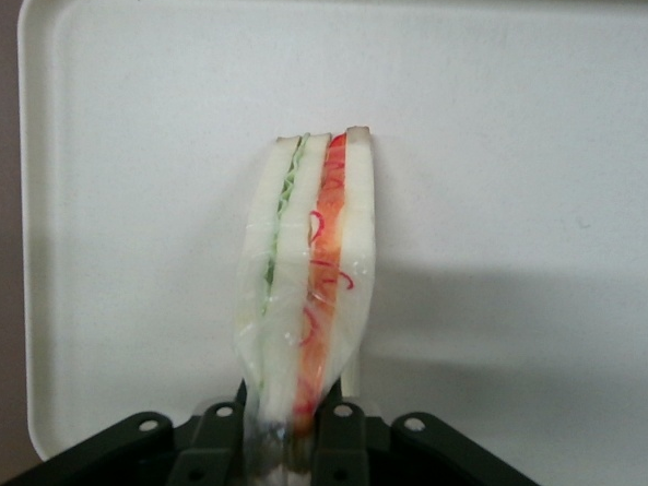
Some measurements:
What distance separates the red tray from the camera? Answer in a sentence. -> I don't see the red tray anywhere in the frame.
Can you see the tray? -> yes
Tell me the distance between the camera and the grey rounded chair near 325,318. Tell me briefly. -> There isn't a grey rounded chair in this view.
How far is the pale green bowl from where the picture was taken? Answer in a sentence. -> I can't answer that: there isn't a pale green bowl in the photo.
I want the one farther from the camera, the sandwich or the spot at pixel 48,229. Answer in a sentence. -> Out of the sandwich and the spot at pixel 48,229, the one further from the camera is the spot at pixel 48,229.
